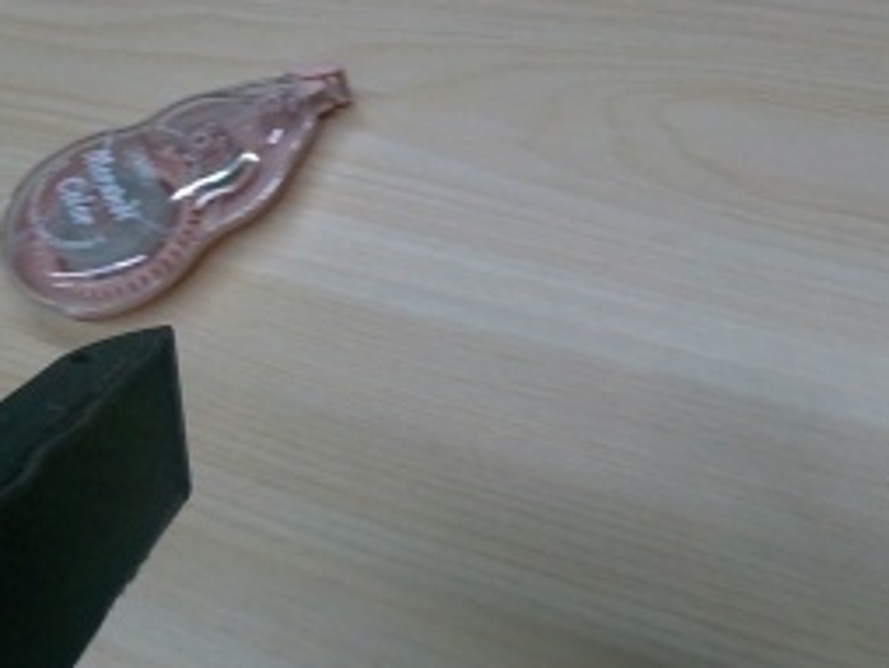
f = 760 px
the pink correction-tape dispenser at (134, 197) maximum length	7.6 centimeters
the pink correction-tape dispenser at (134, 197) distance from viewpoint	17.6 centimeters
